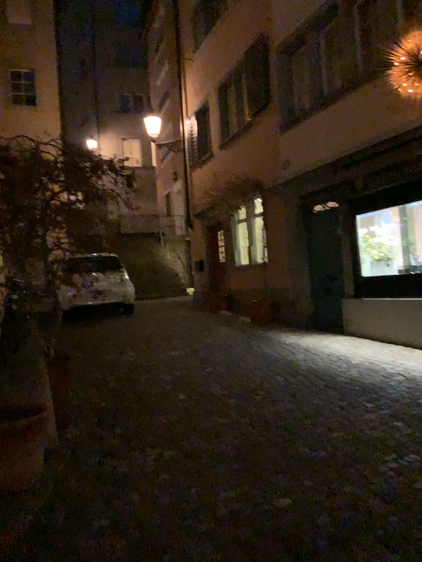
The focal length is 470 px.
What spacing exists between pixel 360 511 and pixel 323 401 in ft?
5.74

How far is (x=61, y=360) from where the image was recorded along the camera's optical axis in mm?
3822

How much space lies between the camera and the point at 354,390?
4.31 meters

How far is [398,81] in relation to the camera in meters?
4.55

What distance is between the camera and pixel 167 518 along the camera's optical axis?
8.11ft

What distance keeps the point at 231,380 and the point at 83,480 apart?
230 cm

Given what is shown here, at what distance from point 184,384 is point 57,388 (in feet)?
5.21

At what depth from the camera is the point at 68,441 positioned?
3545 mm

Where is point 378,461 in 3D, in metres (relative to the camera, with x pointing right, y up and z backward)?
(1.03, -1.15, -2.88)

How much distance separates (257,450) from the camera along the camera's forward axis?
10.5 ft

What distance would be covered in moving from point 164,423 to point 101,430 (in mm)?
520

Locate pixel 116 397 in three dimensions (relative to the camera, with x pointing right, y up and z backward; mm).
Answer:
(-946, -1240, -4723)

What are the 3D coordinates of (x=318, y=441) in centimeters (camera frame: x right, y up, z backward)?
(77, -117, -329)

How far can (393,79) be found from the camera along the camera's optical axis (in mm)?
4602

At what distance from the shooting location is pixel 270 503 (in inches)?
98.7

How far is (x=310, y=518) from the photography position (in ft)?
7.74
